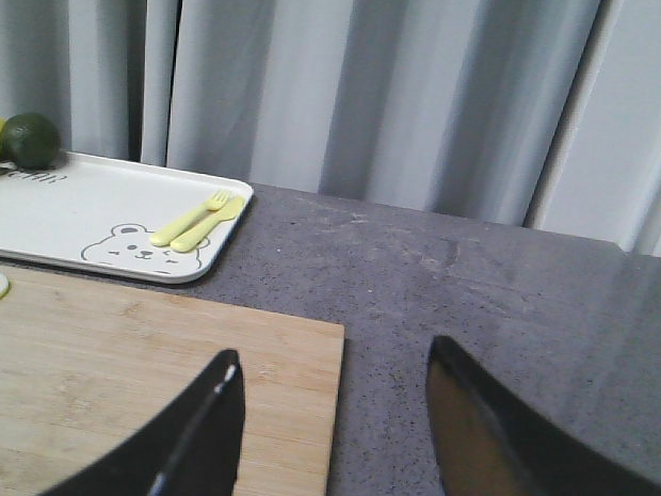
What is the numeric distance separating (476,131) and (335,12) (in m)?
0.25

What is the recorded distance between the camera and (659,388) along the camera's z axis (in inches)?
18.10

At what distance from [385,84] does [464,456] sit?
0.68m

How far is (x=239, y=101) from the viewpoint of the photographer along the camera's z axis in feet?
2.48

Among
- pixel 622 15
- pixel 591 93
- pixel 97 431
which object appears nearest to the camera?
pixel 97 431

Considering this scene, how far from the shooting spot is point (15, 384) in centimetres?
34.2

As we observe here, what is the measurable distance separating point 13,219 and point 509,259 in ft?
1.84

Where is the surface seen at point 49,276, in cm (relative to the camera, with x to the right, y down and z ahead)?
(-23.8, 2.4, 44.9)

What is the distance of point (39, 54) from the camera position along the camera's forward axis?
739 mm

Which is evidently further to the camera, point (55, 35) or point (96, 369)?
point (55, 35)

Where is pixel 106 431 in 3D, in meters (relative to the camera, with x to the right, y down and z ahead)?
(-0.135, 0.110, 0.319)

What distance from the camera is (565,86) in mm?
687

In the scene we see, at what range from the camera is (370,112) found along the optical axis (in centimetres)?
73.2

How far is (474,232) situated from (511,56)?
0.23 metres

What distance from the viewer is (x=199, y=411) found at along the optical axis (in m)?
0.09

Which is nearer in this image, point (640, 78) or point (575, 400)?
point (575, 400)

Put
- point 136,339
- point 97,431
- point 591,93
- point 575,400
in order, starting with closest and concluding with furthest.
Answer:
1. point 97,431
2. point 136,339
3. point 575,400
4. point 591,93

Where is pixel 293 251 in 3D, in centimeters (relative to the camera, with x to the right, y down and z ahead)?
(-4.1, 0.4, 59.1)

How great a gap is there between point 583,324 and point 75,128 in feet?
2.36

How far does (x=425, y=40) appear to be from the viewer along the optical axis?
2.231 feet

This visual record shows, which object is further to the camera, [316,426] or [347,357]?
[347,357]

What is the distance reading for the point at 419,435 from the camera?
1.218ft

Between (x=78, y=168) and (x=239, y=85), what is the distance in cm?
24.4
